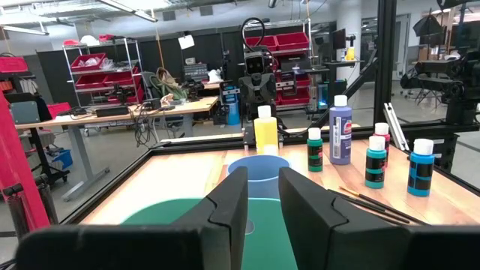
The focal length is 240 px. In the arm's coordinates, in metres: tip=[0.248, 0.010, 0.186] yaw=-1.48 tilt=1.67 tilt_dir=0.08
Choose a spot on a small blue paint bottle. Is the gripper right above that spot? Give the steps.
Small blue paint bottle: pixel (422, 157)
Where the gripper would land: below the picture
Gap right in the picture ~ 0.298 m
Gap up in the picture ~ 0.299 m
Picture right, in the arm's axes = (cos(yaw), sin(yaw)) = (cos(-1.48), sin(-1.48)) = (0.091, -0.996)
Picture up, in the arm's axes = (-sin(yaw), cos(yaw)) = (0.996, 0.091)
Move = gap right * picture right + gap up * picture up = 0.298 * (0.091, -0.996) + 0.299 * (0.996, 0.091) = (0.325, -0.270) m
Target = tip + move = (0.248, 0.010) + (0.325, -0.270) = (0.573, -0.260) m
Distance to move = sqrt(0.325**2 + (-0.270)**2) = 0.423 m
Lined up (within 0.02 m)? 0.423 >= 0.02, so no
